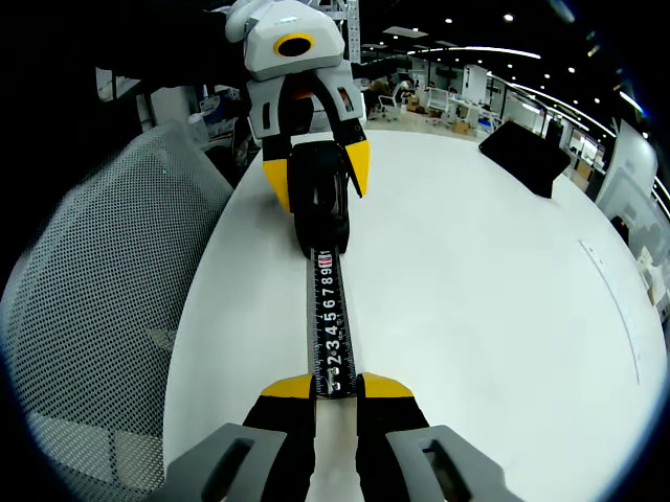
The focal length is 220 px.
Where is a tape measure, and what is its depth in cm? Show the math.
Pixel: (331, 337)
Edge pixels: (312, 325), (347, 321)
Size in pixels = sqrt((347 - 312)**2 + (325 - 321)**2) = 35 px
True size ~ 2.3 cm
Depth = focal length * true size / size in pixels = 220 * 2.3 / 35 = 14.5 cm
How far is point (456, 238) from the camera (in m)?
0.198
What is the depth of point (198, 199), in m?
0.251
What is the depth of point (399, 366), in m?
0.127
